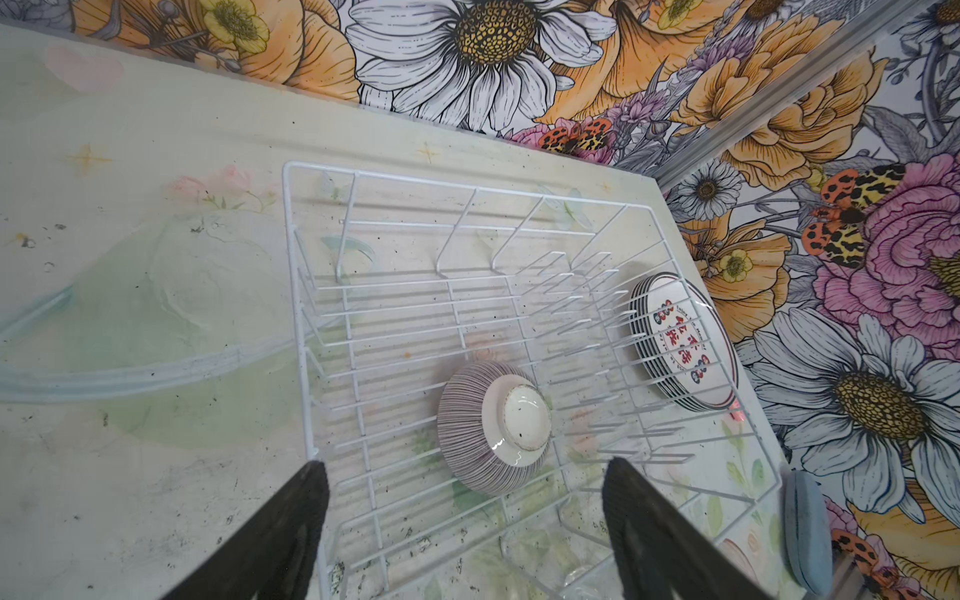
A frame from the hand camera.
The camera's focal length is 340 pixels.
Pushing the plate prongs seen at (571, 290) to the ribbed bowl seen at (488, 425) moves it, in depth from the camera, closer
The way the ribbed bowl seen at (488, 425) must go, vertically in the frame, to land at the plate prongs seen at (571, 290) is up.
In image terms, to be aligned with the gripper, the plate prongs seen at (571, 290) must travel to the left.
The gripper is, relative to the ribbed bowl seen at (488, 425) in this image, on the left.
